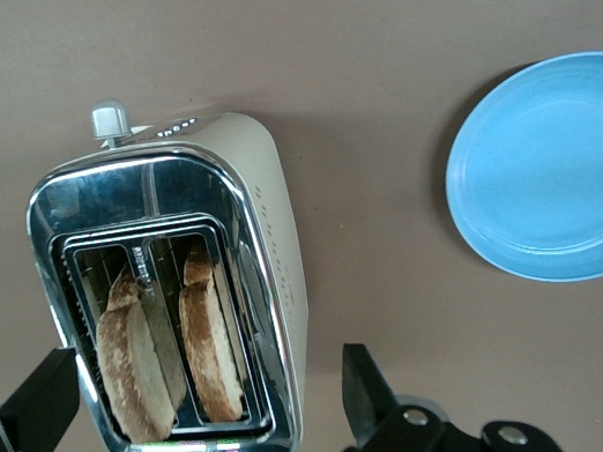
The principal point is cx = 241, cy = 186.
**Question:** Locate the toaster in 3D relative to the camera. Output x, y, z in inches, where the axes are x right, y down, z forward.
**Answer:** (-1.7, 0.0, 10.3)

